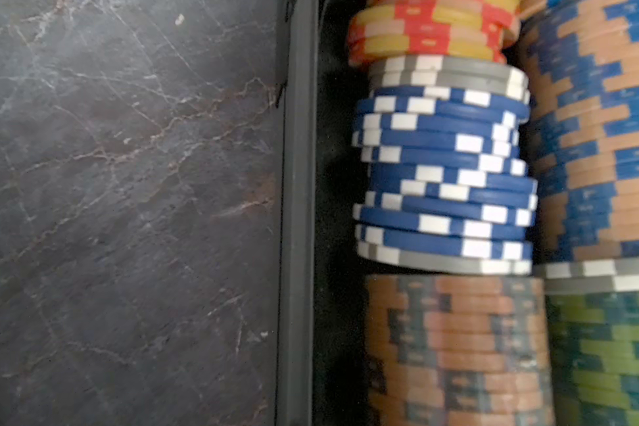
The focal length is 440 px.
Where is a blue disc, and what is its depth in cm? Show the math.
Location: (438, 245)
Opposite edges: (356, 235), (531, 253)
Apparent size = √((531 - 356)² + (253 - 235)²) = 176 px
Actual size ≈ 3.6 cm
Distance = focal length · actual size / apparent size = 440 · 3.6 / 176 = 9.0 cm
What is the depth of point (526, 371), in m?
0.084
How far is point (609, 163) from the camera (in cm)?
9.9
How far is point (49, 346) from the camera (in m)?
0.124
